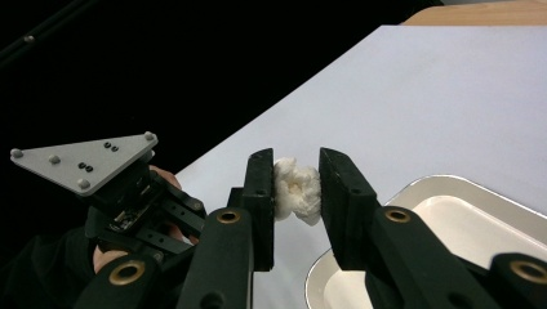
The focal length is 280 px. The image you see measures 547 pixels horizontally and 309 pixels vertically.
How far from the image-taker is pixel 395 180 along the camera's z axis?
26.1cm

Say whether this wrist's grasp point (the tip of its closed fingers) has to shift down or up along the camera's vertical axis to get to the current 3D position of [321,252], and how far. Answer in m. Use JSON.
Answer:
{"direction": "down", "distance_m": 0.080}

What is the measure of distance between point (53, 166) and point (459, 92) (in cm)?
37.8

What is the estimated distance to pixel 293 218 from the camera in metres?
0.293

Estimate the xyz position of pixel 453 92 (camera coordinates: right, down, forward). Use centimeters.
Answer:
(19.9, -6.8, 30.6)

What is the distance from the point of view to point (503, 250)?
17.6 centimetres

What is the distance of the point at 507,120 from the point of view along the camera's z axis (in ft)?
0.807

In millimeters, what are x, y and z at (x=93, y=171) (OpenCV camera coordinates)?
(-122, 12, 190)

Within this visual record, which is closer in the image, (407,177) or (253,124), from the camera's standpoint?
(407,177)

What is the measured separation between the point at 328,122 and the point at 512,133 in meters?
0.201

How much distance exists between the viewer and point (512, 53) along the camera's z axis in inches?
11.91

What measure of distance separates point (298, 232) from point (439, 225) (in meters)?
0.122

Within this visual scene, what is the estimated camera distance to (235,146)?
48.5cm

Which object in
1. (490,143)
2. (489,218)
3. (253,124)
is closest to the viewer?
(489,218)

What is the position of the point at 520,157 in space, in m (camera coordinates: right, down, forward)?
(0.192, 0.003, 0.216)

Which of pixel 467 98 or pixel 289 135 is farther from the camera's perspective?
pixel 289 135

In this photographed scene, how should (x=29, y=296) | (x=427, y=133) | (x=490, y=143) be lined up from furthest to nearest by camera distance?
(x=29, y=296)
(x=427, y=133)
(x=490, y=143)

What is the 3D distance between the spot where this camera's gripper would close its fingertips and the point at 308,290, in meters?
0.136

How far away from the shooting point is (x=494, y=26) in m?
0.356

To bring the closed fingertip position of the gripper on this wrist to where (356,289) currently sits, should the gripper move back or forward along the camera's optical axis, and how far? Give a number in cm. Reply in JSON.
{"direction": "forward", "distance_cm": 9.4}

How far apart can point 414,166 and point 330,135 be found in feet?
0.405

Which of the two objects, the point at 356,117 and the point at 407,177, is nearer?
the point at 407,177

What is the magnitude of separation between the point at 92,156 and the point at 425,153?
0.281 metres

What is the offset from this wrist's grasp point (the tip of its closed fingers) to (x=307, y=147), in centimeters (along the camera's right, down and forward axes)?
(3.7, -1.5, 25.9)

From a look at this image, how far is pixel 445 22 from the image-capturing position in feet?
1.459

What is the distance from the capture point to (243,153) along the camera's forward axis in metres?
0.450
